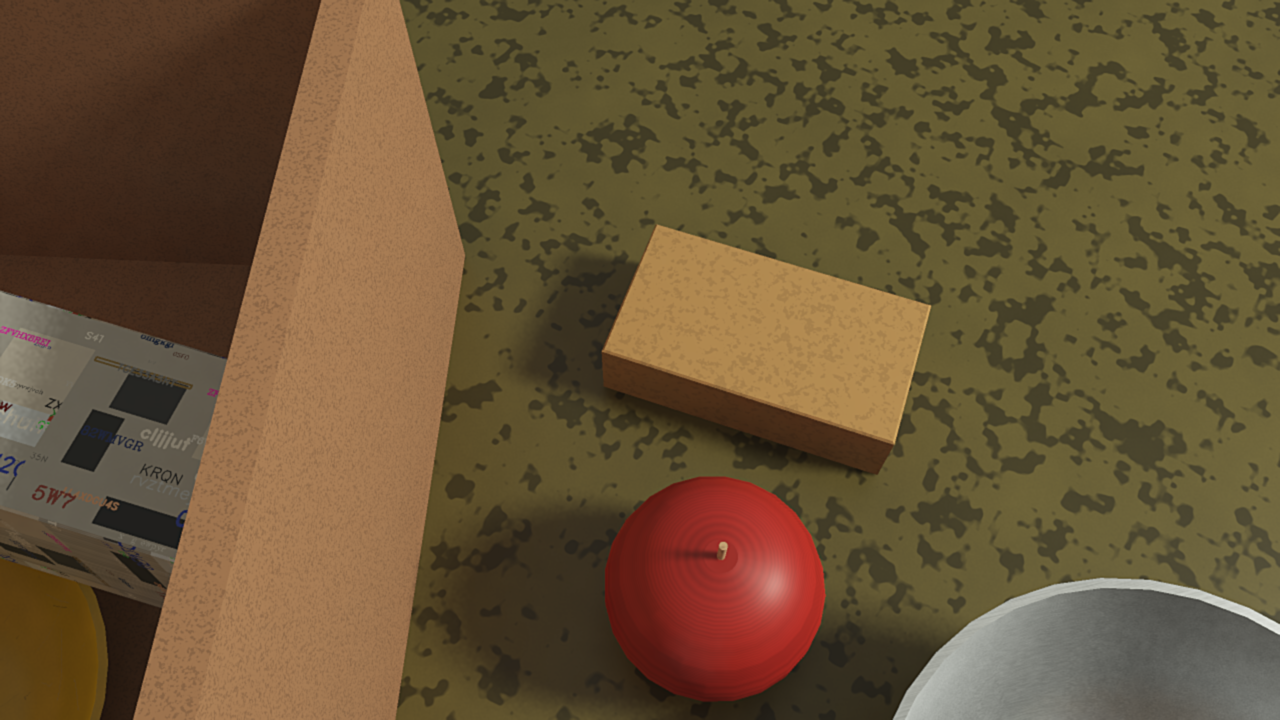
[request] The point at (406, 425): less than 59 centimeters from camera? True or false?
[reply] true
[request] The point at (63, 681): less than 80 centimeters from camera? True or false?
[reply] true
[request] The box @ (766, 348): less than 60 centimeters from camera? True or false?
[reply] true
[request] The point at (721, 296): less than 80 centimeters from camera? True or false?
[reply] true
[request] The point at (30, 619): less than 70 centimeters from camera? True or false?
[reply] true
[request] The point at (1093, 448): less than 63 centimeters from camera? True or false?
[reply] true
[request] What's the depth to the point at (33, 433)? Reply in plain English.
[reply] Maybe 30.0 centimeters.
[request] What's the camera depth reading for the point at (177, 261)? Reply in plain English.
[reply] The depth is 44.8 centimeters.
